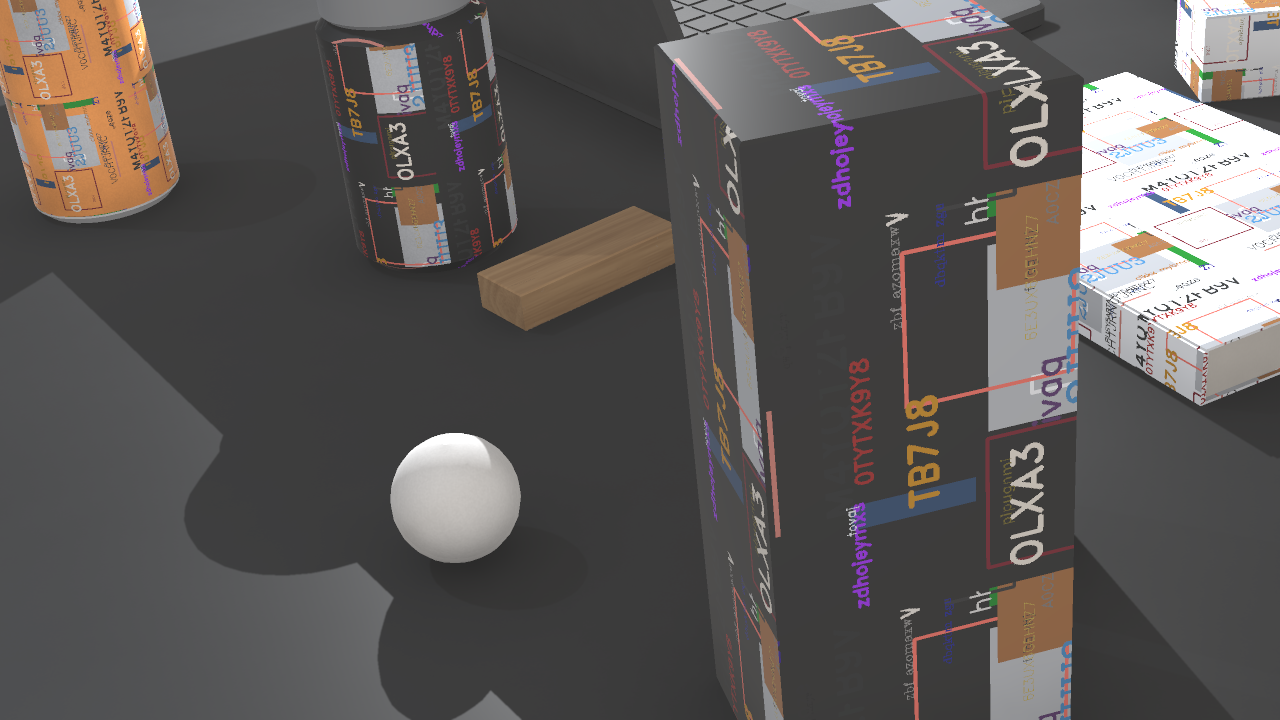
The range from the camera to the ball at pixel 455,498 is 54.8 cm.
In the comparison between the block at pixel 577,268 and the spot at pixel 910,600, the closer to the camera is the spot at pixel 910,600.
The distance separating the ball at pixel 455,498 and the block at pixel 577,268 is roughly 17.8 cm.
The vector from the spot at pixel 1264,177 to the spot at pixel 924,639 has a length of 34.2 cm.
